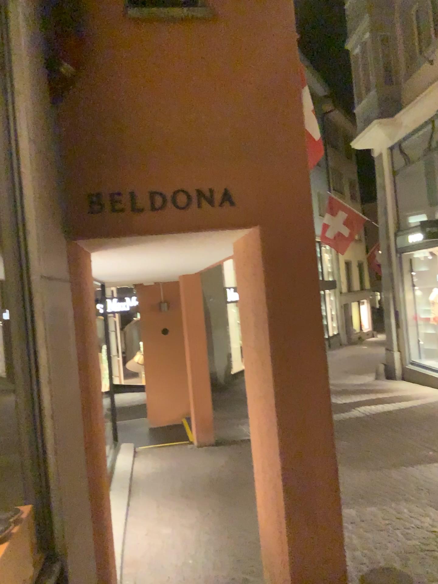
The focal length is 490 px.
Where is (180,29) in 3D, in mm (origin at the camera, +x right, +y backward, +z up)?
(-185, -2379, 1253)

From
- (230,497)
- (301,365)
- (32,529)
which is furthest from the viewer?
(230,497)

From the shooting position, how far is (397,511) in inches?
164

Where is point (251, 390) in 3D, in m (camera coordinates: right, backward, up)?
(0.20, -2.93, -0.63)

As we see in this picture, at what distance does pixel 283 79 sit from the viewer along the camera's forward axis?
2.46 metres

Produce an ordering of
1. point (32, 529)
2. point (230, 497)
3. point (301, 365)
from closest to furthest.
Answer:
point (32, 529)
point (301, 365)
point (230, 497)

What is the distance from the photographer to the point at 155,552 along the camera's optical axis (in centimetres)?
363

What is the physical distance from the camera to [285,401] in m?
2.42

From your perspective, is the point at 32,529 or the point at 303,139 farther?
the point at 303,139

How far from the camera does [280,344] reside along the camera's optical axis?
7.94ft

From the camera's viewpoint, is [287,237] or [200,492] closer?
[287,237]

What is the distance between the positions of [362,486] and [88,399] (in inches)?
138

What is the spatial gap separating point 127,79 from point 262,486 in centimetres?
239

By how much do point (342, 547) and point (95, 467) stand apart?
1.33 meters

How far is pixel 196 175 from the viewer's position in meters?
2.38

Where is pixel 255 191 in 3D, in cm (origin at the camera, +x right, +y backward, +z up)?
(19, -242, 47)

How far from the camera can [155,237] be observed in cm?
244

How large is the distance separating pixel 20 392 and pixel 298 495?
1.45 meters

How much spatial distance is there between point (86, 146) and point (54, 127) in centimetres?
22

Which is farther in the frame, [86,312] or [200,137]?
[86,312]

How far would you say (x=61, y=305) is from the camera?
1.87 m

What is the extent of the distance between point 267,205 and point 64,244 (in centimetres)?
99

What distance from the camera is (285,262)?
2430 millimetres
